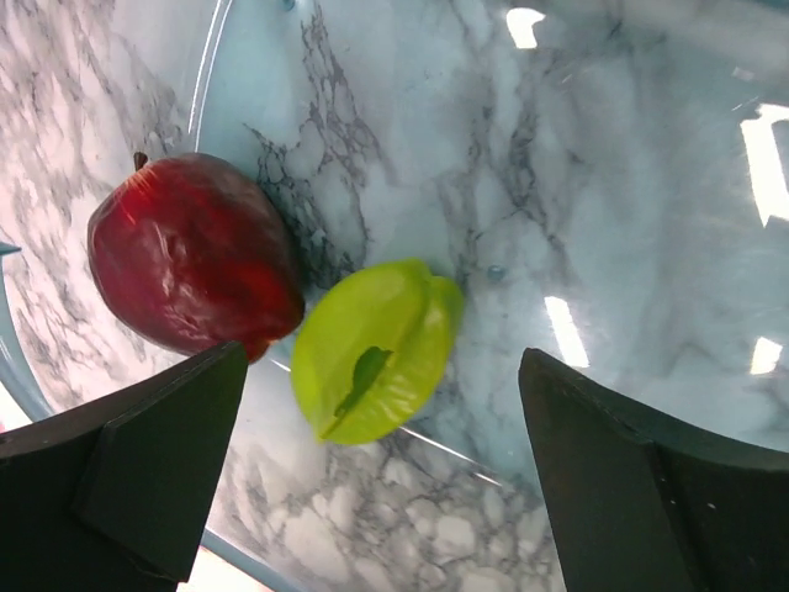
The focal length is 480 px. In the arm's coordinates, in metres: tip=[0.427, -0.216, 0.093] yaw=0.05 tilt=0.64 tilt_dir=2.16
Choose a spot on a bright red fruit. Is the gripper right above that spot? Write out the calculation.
Bright red fruit: at (192, 259)
Spot straight below the gripper: (403, 334)
Error right in the image ≈ -0.069 m
Error up in the image ≈ 0.027 m
Image right, in the arm's axes = (cos(yaw), sin(yaw)) = (cos(0.05), sin(0.05)) = (0.999, 0.050)
Image up, in the arm's axes = (-sin(yaw), cos(yaw)) = (-0.050, 0.999)
Move = error right · image right + error up · image up = -0.069 · (0.999, 0.050) + 0.027 · (-0.050, 0.999) = (-0.070, 0.024) m
Target = tip + move = (0.427, -0.216) + (-0.070, 0.024) = (0.357, -0.192) m
Distance to move = √((-0.070)² + 0.024²) = 0.074 m
Lined up (within 0.02 m)? 0.074 ≥ 0.02, so no
